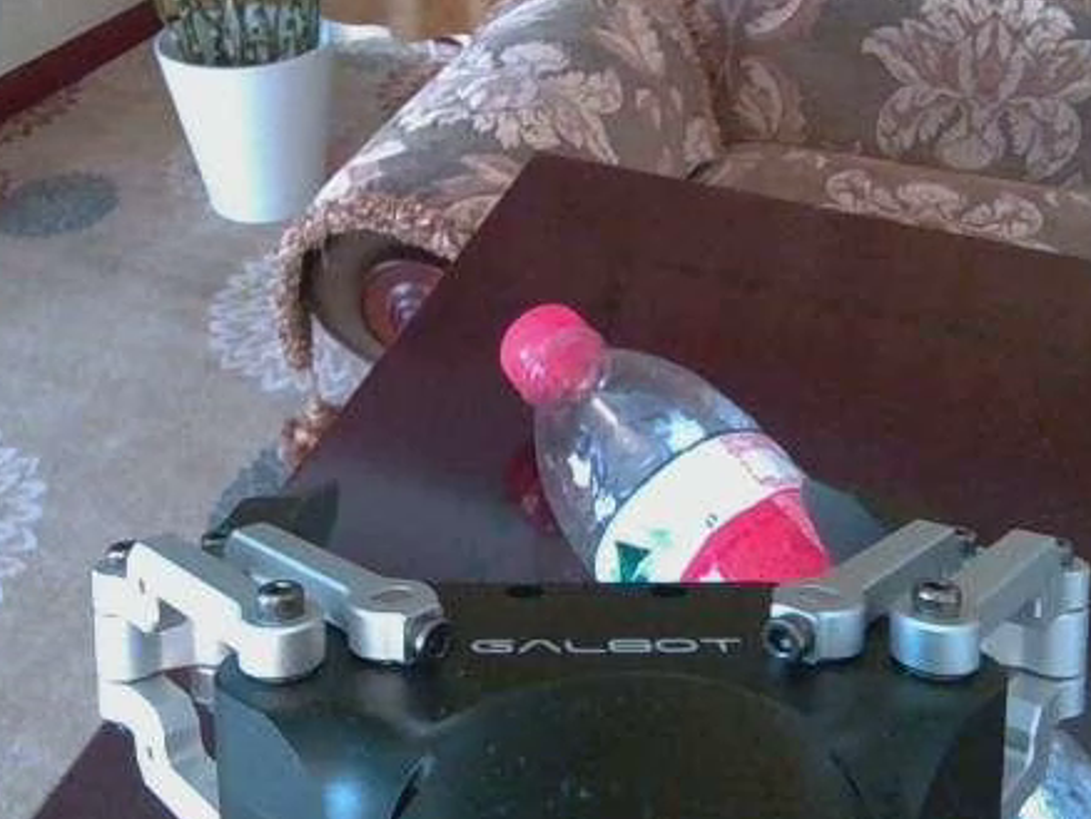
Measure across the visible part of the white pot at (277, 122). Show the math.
Real size ~ 26.4 cm
Endpoints: (184, 127), (328, 120)
Size in pixels = sqrt((328 - 184)**2 + (127 - 120)**2) = 144 px
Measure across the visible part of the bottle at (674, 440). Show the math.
Real size ~ 6.3 cm
Endpoints: (544, 485), (747, 416)
Size in pixels = sqrt((747 - 544)**2 + (485 - 416)**2) = 214 px
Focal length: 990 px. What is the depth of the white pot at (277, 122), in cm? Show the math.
Distance from the camera = focal length * real size / size in pixels = 990 * 26.4 / 144 = 181.5 cm
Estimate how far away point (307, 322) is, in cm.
99.8
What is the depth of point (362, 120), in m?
2.274
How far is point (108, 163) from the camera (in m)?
2.086
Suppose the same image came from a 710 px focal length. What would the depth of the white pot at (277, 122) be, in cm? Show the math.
Distance from the camera = focal length * real size / size in pixels = 710 * 26.4 / 144 = 130.2 cm
